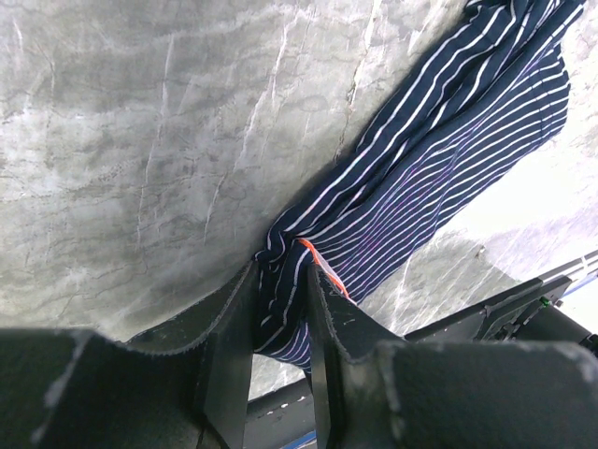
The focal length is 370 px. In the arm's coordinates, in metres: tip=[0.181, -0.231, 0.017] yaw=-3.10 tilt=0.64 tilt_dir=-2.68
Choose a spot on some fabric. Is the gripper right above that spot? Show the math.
Fabric: at (439, 159)
Where the gripper would land: (283, 270)
Gap right in the image ~ 0.081 m
Gap up in the image ~ 0.030 m
Image right, in the arm's axes = (cos(yaw), sin(yaw)) = (cos(-3.10), sin(-3.10)) = (-0.999, -0.042)
Image up, in the arm's axes = (-sin(yaw), cos(yaw)) = (0.042, -0.999)
Move = gap right * image right + gap up * image up = 0.081 * (-0.999, -0.042) + 0.030 * (0.042, -0.999) = (-0.080, -0.033) m
Target = tip + move = (0.181, -0.231) + (-0.080, -0.033) = (0.101, -0.264) m
Distance to move = sqrt((-0.080)**2 + (-0.033)**2) = 0.087 m
Lined up (within 0.02 m)? 0.087 >= 0.02, so no
